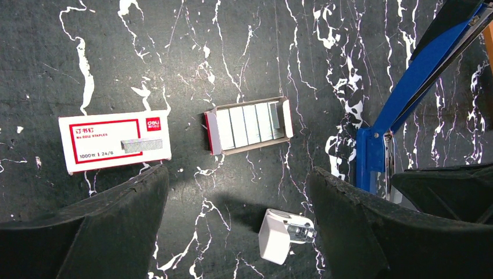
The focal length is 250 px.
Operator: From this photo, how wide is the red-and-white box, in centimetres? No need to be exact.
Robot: 4
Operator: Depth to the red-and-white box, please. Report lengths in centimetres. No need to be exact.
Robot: 17
